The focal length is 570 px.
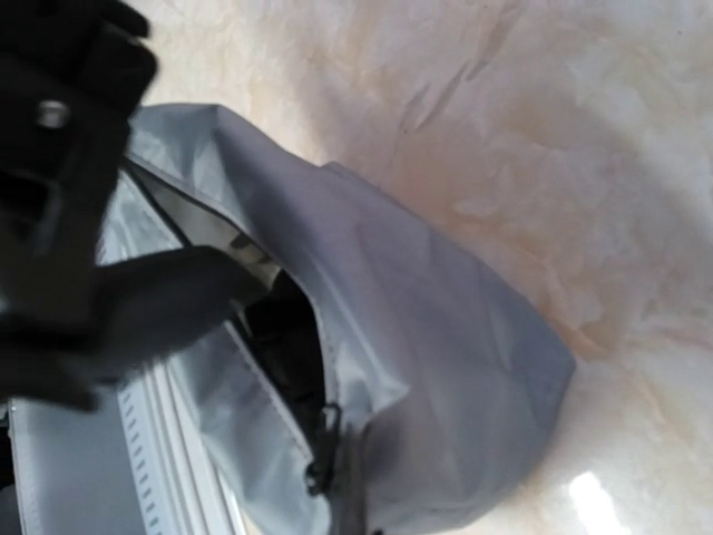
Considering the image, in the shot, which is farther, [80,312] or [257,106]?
[257,106]

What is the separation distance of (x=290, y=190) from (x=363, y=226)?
0.027m

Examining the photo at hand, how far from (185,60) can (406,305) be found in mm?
355

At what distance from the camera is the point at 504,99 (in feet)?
0.664

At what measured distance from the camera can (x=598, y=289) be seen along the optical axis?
0.556 feet

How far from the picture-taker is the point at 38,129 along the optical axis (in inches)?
4.34

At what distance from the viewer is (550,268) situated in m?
0.183

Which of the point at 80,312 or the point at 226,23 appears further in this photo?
the point at 226,23

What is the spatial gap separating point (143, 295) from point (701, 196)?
0.150m

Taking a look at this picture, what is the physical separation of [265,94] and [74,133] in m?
0.220

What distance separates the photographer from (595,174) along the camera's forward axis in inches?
6.84

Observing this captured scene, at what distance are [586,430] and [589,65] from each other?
0.120 metres

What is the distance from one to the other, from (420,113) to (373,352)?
0.145 metres

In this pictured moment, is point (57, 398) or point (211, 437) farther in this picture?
point (211, 437)

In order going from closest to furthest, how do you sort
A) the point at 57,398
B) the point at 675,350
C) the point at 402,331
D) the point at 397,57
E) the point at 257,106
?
1. the point at 57,398
2. the point at 402,331
3. the point at 675,350
4. the point at 397,57
5. the point at 257,106

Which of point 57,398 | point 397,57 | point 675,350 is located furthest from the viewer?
point 397,57

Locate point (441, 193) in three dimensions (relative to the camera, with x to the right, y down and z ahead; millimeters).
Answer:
(36, -29, 220)

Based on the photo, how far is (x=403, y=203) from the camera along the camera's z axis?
0.769ft

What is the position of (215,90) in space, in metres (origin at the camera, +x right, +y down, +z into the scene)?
(-0.091, -0.119, 0.369)

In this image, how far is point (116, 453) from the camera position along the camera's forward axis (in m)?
0.430

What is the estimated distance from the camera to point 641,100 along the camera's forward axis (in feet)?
0.537

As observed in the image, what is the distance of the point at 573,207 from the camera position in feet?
0.586

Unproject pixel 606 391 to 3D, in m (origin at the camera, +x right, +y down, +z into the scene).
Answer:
(0.079, 0.038, 0.164)
